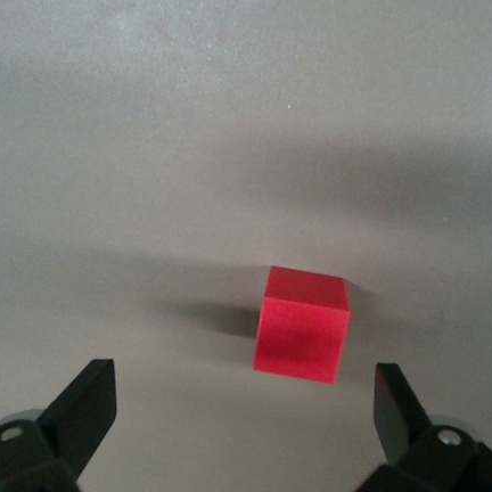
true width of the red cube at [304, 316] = 3.1 centimeters.
